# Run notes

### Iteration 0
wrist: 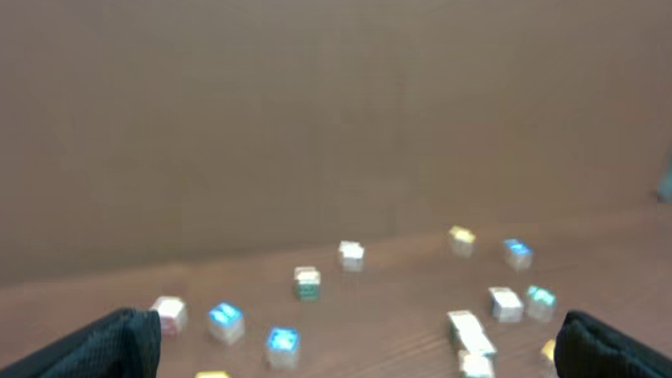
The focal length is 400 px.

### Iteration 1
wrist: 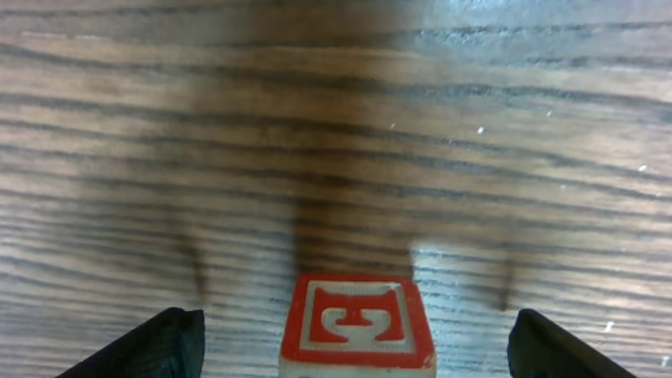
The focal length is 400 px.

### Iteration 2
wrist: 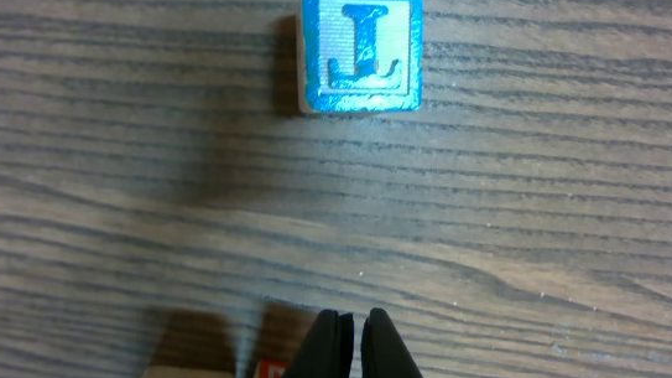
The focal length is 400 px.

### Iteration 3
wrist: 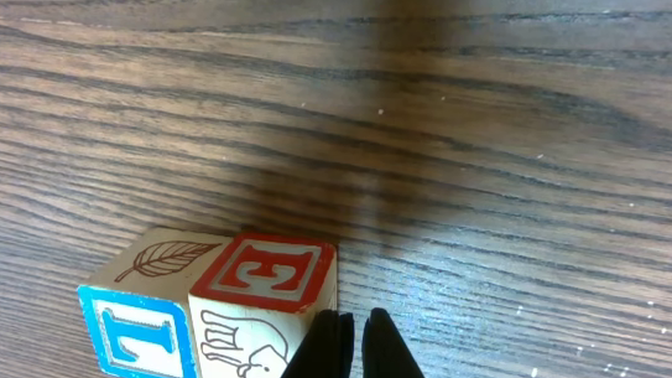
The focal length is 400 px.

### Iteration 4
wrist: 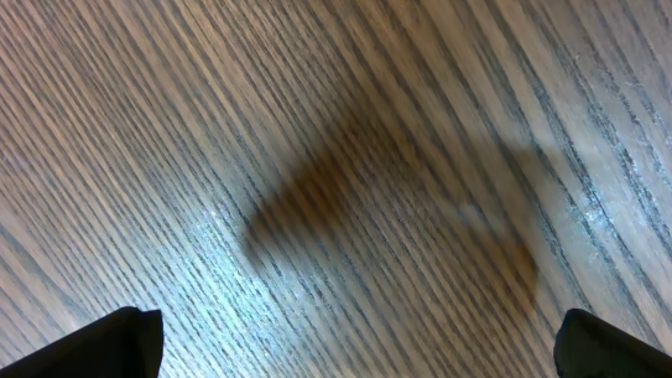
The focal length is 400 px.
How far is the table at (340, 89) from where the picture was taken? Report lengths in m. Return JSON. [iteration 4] {"value_m": 0.106}
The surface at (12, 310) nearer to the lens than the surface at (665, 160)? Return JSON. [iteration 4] {"value": false}
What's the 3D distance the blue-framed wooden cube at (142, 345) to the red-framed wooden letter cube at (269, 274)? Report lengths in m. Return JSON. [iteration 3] {"value_m": 0.037}
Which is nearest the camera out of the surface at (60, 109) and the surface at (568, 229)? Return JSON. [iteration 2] {"value": "surface at (60, 109)"}
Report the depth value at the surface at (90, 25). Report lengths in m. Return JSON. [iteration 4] {"value_m": 0.115}
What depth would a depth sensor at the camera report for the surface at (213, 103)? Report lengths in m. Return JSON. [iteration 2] {"value_m": 0.123}
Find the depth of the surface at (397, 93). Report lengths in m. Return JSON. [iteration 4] {"value_m": 0.104}
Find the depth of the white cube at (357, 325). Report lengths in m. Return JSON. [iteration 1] {"value_m": 0.084}
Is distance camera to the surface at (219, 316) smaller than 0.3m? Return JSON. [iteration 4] {"value": true}
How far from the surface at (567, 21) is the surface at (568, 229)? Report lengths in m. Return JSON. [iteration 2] {"value_m": 0.073}
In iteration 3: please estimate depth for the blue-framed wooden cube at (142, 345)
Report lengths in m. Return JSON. {"value_m": 0.101}
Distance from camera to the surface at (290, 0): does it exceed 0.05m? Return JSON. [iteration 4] {"value": true}
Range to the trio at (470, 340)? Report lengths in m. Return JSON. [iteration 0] {"value_m": 0.474}
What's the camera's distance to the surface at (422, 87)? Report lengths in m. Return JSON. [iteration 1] {"value_m": 0.084}
